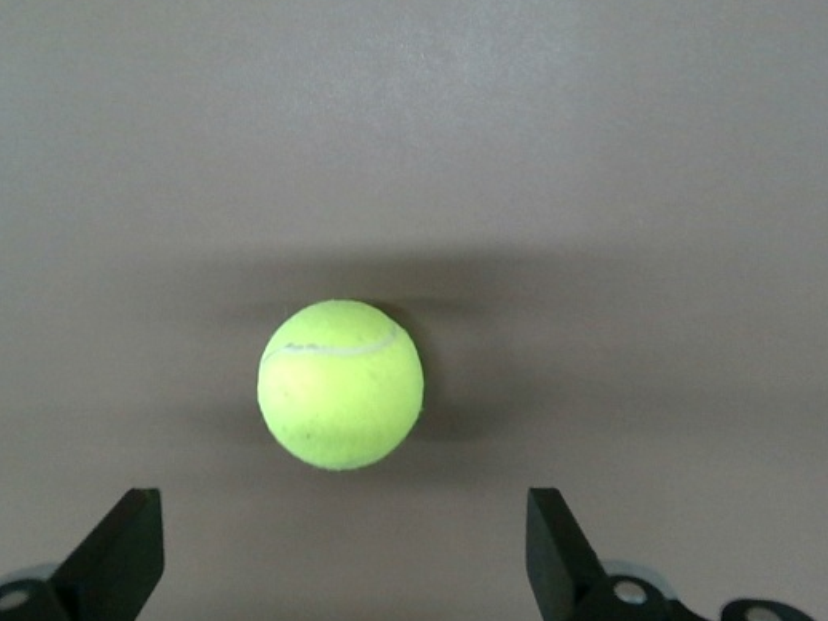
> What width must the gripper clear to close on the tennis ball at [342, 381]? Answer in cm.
6.7 centimeters
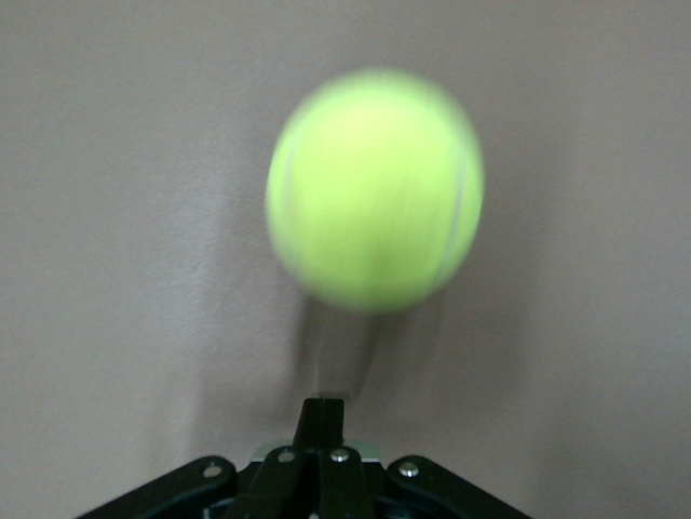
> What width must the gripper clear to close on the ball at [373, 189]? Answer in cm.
7.8 centimeters
